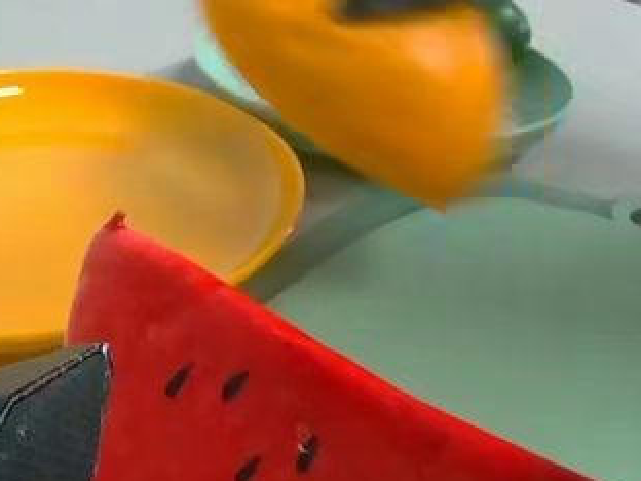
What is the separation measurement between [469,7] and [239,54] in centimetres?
6.4

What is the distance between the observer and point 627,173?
38.5cm

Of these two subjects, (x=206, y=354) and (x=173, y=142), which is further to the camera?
(x=173, y=142)

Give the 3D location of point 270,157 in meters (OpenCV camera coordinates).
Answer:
(-0.020, -0.033, 0.330)

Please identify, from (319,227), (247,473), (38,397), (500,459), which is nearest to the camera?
(38,397)

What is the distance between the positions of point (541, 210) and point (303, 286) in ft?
0.401

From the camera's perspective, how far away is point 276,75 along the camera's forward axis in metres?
0.227

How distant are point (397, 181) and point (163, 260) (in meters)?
0.098

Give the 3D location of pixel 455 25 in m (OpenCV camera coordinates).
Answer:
(0.035, -0.055, 0.214)

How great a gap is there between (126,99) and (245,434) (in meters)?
0.268

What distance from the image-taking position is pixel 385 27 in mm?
212

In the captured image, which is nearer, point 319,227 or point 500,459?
point 500,459

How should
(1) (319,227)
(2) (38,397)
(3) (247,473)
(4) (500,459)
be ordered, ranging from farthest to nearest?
1. (1) (319,227)
2. (3) (247,473)
3. (4) (500,459)
4. (2) (38,397)

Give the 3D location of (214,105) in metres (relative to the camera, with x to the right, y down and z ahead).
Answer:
(-0.047, -0.059, 0.365)

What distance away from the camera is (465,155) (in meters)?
0.223

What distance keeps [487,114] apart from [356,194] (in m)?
0.121

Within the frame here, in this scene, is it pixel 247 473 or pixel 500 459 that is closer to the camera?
pixel 500 459

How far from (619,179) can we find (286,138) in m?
0.155

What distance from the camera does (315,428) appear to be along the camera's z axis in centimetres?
13.2

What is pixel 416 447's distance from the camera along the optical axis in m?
0.119

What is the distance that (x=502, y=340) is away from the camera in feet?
0.853

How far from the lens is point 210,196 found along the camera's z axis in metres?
0.325

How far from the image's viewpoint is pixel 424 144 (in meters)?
0.222
